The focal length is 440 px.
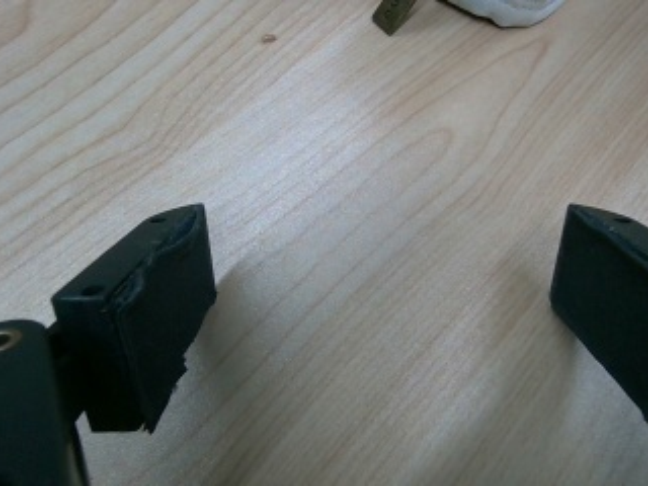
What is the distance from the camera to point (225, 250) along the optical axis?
0.109 meters

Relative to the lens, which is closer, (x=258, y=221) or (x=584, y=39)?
(x=258, y=221)

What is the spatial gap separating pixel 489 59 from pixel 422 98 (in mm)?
27

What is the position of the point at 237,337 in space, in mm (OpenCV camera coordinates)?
(-19, 21, 100)

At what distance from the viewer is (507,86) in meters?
0.127

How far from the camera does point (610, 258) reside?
0.234 feet

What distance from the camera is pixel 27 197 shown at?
0.119m

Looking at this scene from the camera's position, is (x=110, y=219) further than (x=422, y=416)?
Yes

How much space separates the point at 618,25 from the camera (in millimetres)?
135

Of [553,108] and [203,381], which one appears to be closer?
[203,381]

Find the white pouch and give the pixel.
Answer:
[503,7]

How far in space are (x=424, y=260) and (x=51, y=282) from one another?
89mm

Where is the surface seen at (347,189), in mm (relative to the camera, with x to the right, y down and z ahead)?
(6, -14, 115)

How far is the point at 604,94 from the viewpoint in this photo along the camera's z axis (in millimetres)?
124

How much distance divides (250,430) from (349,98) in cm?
9.1

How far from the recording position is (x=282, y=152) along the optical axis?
0.120 m

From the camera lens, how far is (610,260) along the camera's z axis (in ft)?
0.234

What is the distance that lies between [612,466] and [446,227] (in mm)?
62
